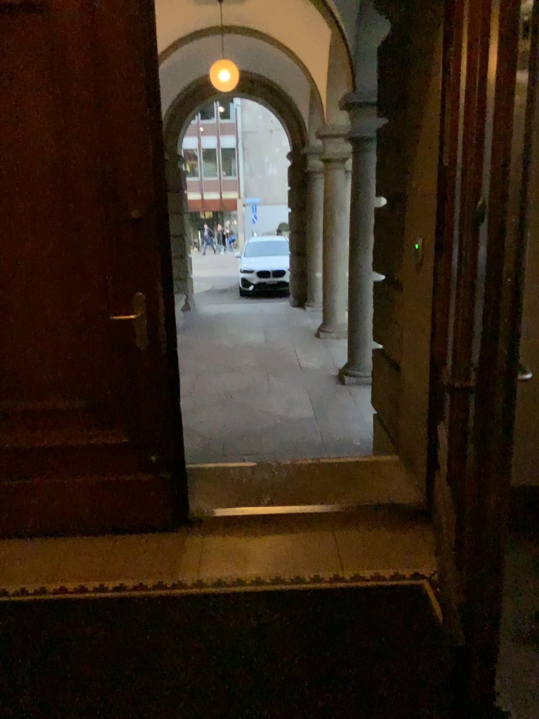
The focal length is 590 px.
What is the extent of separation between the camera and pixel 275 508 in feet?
9.50

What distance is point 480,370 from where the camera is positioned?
56.0 inches

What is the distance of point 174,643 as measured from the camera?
2.05 metres

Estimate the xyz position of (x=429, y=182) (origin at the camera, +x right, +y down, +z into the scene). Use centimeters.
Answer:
(72, -75, 264)

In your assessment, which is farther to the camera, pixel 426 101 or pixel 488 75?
pixel 426 101

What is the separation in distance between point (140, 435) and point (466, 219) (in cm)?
165

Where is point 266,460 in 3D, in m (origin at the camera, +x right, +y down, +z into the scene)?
(-0.01, 0.62, 3.36)

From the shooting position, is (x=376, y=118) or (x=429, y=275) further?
(x=376, y=118)

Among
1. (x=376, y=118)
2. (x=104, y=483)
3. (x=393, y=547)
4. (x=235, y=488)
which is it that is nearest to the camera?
(x=393, y=547)

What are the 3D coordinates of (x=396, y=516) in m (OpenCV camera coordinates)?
(0.60, 0.78, 2.81)

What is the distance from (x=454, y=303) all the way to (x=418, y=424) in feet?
3.76

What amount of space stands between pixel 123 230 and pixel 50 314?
496 millimetres

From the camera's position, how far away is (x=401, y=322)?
3.25 meters

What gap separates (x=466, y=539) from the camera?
168cm

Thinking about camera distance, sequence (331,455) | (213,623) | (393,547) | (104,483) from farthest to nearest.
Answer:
(331,455) > (104,483) > (393,547) > (213,623)

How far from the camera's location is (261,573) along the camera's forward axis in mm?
2426

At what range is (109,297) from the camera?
2545mm

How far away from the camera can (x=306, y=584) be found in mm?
2342

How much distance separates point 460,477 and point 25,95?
7.09ft

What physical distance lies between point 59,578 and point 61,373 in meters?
0.86

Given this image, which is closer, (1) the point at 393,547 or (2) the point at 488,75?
(2) the point at 488,75

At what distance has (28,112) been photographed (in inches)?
93.7

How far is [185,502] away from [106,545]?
424 millimetres
